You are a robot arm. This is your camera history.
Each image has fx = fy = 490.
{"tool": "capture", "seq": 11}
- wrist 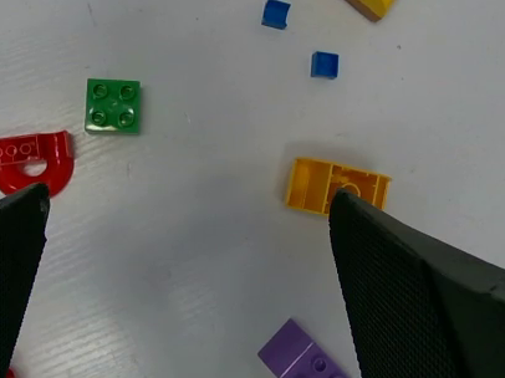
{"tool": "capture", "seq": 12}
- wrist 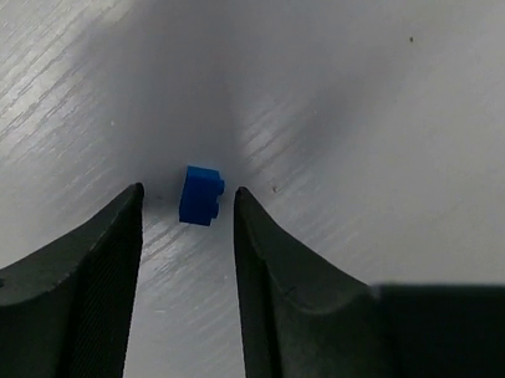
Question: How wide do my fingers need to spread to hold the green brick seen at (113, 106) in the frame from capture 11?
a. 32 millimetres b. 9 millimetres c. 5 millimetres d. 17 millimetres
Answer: a.

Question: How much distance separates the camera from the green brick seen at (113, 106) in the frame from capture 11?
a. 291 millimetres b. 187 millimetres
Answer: a.

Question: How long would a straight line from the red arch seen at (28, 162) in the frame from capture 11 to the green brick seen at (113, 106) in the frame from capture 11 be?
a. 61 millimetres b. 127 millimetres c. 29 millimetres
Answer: a.

